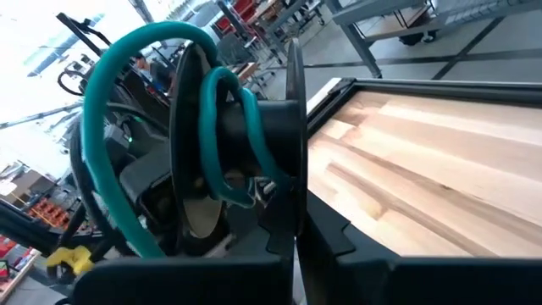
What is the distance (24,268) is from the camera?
2.643 meters

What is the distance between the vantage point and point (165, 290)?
3.5 cm

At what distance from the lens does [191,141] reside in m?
0.101

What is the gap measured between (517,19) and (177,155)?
2427 millimetres

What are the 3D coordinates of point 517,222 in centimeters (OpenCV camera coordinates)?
(23.8, 7.0, 26.2)

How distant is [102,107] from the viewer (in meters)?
0.082

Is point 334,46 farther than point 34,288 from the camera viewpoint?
Yes

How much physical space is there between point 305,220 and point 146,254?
0.182 feet

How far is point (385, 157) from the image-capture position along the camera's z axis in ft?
1.464

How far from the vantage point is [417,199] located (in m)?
0.353

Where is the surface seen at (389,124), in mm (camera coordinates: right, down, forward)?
(219, -48, 503)

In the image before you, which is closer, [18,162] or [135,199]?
[135,199]

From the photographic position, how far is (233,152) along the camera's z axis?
11.0cm

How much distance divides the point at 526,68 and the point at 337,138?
58.41 inches

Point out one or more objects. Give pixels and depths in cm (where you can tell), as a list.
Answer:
- black spool (246, 135): 10.9 cm
- teal-green cord (96, 102)

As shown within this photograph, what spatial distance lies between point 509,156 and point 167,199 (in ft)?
1.207

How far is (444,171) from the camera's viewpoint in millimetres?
354

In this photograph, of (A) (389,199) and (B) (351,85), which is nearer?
(A) (389,199)
